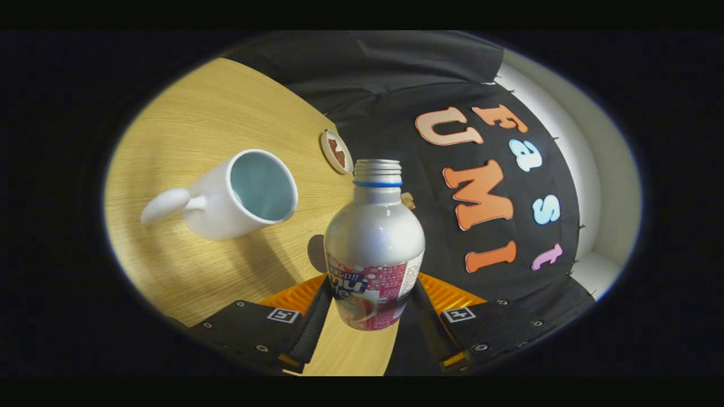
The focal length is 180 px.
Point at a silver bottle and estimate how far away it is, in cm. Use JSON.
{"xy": [373, 236], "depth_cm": 9.7}
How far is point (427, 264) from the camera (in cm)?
75.5
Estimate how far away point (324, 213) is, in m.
0.433
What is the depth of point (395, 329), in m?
0.560
